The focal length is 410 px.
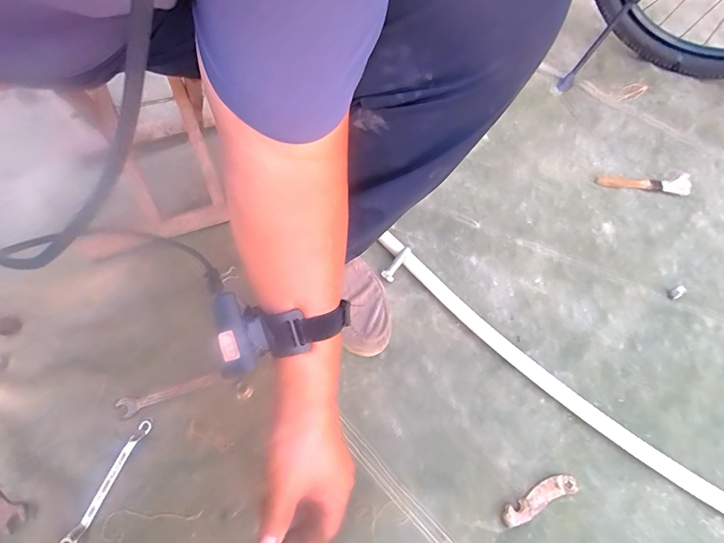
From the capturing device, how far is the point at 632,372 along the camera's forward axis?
0.545 meters

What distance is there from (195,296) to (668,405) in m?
0.644

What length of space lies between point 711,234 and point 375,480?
0.678 m

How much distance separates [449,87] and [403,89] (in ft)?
0.095

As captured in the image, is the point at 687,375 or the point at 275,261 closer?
the point at 275,261

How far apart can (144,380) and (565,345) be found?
558 millimetres

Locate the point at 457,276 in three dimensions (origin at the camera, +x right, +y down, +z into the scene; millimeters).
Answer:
(145, 7, 618)

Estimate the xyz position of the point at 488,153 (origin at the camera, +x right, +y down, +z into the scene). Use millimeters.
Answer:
(233, -218, 753)

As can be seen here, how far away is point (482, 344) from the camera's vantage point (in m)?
0.563

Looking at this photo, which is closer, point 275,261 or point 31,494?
point 275,261

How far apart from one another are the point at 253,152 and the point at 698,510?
605 millimetres

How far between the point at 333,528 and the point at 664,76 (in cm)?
111.7

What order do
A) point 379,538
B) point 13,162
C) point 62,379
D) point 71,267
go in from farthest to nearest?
point 13,162, point 71,267, point 62,379, point 379,538

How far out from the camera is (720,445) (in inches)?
19.44

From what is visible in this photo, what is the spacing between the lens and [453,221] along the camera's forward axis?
670mm

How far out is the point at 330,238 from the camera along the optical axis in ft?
1.028

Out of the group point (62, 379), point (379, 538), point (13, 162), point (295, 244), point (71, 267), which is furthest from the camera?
point (13, 162)

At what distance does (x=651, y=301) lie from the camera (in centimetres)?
61.0

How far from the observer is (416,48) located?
9.18 inches

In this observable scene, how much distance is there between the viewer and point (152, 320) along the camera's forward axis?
22.06 inches

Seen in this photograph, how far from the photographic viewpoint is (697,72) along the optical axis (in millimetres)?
935

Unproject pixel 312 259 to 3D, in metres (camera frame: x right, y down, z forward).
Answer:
(-0.037, -0.009, 0.307)

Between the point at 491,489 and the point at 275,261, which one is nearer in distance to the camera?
the point at 275,261
